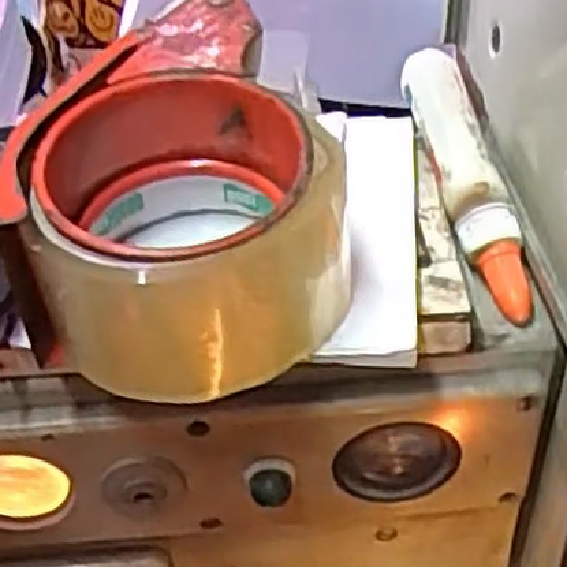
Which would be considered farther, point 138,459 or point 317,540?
point 317,540

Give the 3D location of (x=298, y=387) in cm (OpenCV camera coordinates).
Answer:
(0.5, 3.4, 33.3)

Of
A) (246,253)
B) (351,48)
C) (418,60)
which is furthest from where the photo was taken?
(351,48)

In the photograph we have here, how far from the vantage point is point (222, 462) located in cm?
34.5

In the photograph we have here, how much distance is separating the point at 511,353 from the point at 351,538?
112 mm

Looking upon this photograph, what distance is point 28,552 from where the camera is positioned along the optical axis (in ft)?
1.25

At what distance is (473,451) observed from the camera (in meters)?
0.35

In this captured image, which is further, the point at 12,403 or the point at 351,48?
the point at 351,48

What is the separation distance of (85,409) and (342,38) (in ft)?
2.33

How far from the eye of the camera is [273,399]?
336 mm

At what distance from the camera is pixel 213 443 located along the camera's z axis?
338 millimetres

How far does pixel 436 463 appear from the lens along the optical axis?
360mm

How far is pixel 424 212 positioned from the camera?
1.169 ft

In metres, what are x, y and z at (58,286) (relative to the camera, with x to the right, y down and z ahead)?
(-0.063, 0.001, 0.276)

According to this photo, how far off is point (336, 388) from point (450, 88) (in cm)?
11.6

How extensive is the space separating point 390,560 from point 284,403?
0.12 meters

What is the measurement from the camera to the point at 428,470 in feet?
1.19

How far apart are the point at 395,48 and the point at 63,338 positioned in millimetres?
737

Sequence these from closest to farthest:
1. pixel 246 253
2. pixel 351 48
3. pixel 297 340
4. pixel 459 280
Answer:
pixel 246 253 < pixel 297 340 < pixel 459 280 < pixel 351 48

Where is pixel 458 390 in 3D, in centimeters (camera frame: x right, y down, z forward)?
(5.8, 3.6, 33.8)

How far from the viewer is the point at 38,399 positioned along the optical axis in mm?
332

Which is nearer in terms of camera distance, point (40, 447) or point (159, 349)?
point (159, 349)
